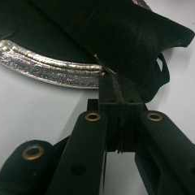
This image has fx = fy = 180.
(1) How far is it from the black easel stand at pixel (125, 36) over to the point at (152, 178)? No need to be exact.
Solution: 9 cm
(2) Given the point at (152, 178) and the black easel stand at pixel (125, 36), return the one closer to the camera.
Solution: The point at (152, 178)
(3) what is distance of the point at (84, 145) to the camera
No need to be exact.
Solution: 5 cm
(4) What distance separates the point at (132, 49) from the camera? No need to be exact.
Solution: 11 cm
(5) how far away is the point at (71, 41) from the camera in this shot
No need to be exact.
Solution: 12 cm
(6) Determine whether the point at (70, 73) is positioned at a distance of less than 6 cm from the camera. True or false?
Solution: False
